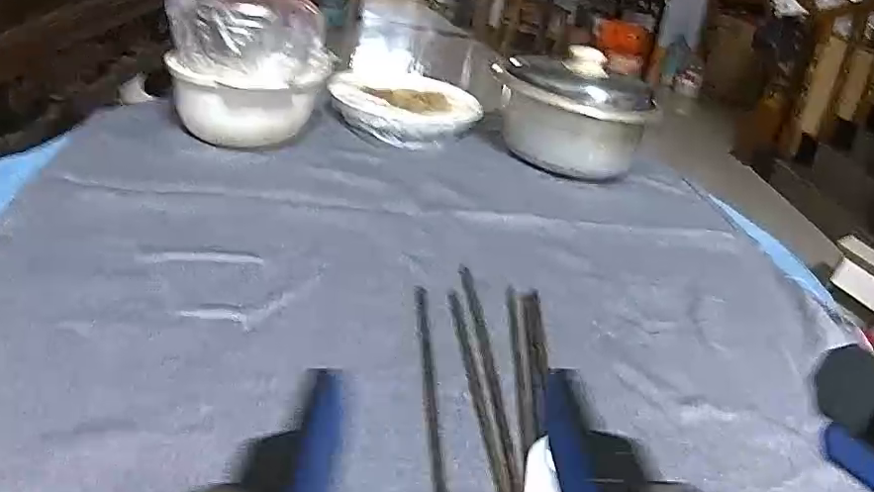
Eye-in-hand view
Where, right or left, would the grey cloth at pixel (143, 317) be in a left-right mirrored copy of the picture?
[A] right
[B] left
=> A
After mirroring the image left-to-right, is the grey cloth at pixel (143, 317) on the left or right side?
[A] left
[B] right
=> B
